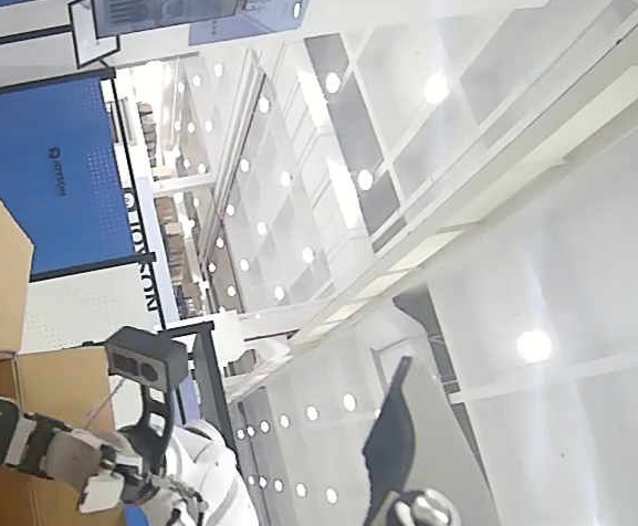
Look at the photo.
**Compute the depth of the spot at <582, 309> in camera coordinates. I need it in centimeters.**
504.0 centimeters.

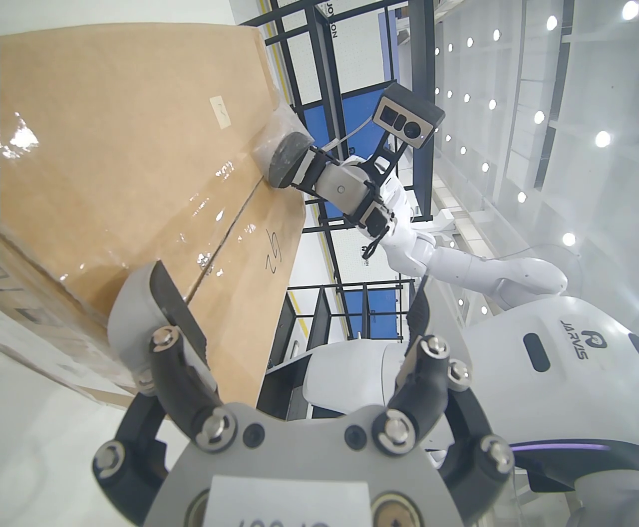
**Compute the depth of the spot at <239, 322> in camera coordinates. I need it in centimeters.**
17.8 centimeters.

